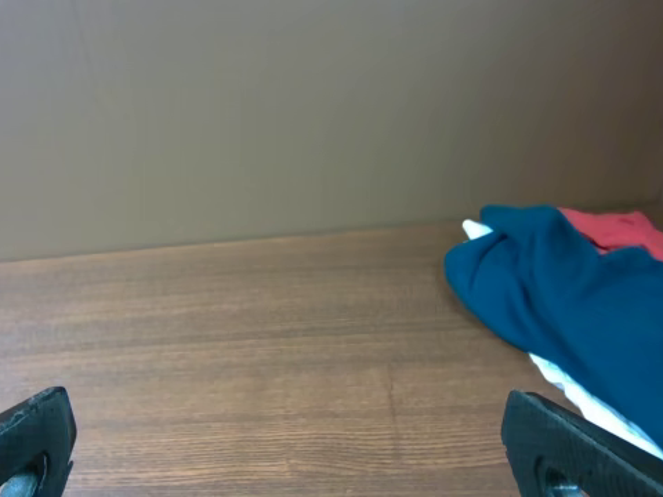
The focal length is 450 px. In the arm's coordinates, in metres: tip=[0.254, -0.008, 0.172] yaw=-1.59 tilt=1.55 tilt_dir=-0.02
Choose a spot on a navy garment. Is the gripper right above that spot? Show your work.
Navy garment: at (638, 329)
Spot straight below the gripper: below the picture
Gap right in the picture ≈ 0.231 m
Gap up in the picture ≈ 0.193 m
Picture right, in the arm's axes = (cos(yaw), sin(yaw)) = (cos(-1.59), sin(-1.59)) = (-0.019, -1.000)
Picture up, in the arm's axes = (-sin(yaw), cos(yaw)) = (1.000, -0.019)
Move = gap right × picture right + gap up × picture up = 0.231 × (-0.019, -1.000) + 0.193 × (1.000, -0.019) = (0.189, -0.235) m
Goal = tip + move = (0.254, -0.008) + (0.189, -0.235) = (0.443, -0.243) m
Distance to move = √(0.189² + (-0.235)²) = 0.302 m
Lined up (within 0.02 m)? 0.302 ≥ 0.02, so no
